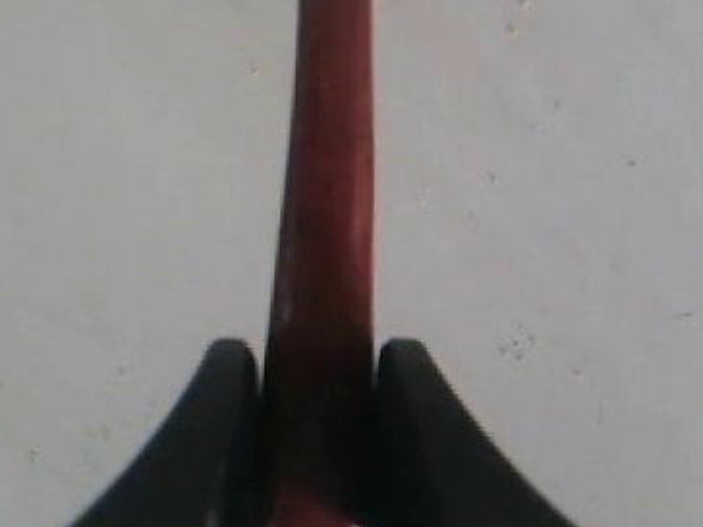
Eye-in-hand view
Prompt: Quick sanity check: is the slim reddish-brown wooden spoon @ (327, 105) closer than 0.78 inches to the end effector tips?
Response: No

